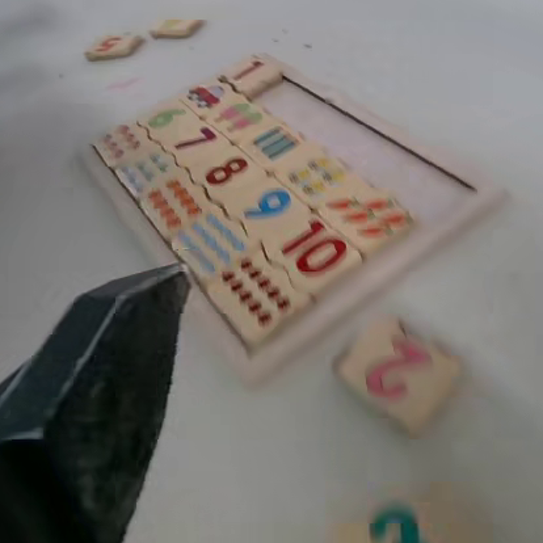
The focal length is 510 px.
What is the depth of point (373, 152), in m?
0.240
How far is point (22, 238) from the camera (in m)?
0.252
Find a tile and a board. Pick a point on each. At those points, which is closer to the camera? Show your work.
Tile: at (253, 295), depth ≈ 19.4 cm
Board: at (301, 185), depth ≈ 23.1 cm
Comparison: 19.4 < 23.1
Closer: tile
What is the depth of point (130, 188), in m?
0.257
